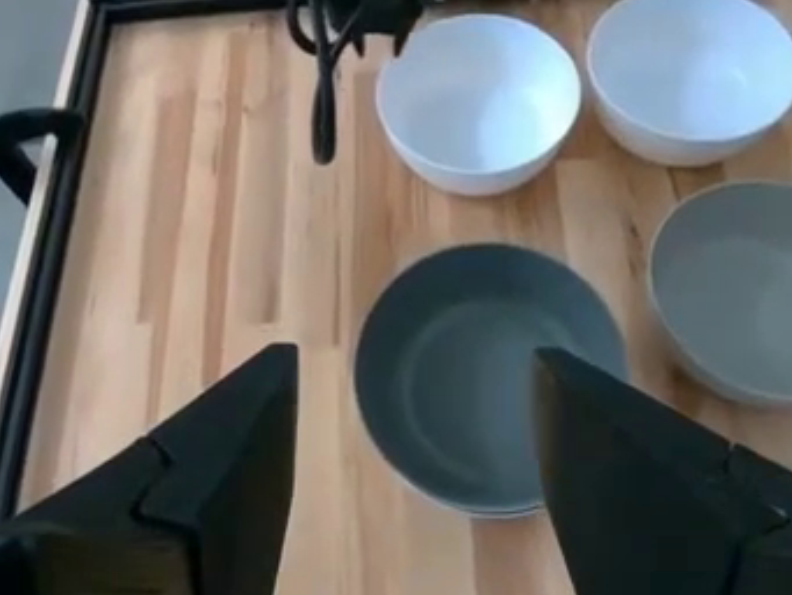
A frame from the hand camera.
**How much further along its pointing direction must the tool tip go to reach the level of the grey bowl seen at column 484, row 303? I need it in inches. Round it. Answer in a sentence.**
Projected onto the approach axis, the distance from the fingertips to the grey bowl seen at column 484, row 303 comes to 14 in.

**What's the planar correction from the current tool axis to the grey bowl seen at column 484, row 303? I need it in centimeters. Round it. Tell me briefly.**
You'd move 7 cm right and 15 cm down.

